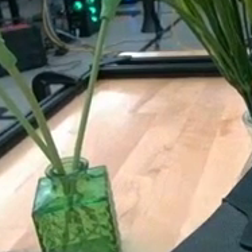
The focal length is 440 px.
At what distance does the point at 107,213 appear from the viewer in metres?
0.334

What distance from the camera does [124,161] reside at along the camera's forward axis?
52.1 cm

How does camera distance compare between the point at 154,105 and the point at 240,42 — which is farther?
the point at 154,105

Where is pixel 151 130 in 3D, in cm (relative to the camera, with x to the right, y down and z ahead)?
(3.5, 0.5, 58.8)

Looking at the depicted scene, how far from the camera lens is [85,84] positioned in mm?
785

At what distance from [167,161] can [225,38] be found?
0.245 meters

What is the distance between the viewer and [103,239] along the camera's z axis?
0.335 m

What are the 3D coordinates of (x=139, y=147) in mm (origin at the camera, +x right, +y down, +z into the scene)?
(18, 26, 548)

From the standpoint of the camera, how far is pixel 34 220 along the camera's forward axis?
0.324 m

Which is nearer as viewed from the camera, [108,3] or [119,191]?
[108,3]

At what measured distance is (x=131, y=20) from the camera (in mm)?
5426

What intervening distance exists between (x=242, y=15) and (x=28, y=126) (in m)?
0.156

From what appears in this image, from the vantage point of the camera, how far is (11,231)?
0.435 m

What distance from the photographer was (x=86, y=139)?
0.595 meters

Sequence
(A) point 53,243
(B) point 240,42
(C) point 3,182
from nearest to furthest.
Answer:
1. (B) point 240,42
2. (A) point 53,243
3. (C) point 3,182

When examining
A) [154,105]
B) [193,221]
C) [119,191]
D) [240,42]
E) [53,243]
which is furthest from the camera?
[154,105]

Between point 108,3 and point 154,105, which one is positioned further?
point 154,105

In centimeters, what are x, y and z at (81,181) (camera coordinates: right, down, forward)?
(-3.0, 3.9, 33.8)

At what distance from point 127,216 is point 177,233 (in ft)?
0.192

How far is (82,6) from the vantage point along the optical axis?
523.9 centimetres

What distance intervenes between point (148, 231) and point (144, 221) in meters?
0.015

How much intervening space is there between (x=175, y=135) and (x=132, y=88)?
0.214m

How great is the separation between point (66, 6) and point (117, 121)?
189.93 inches
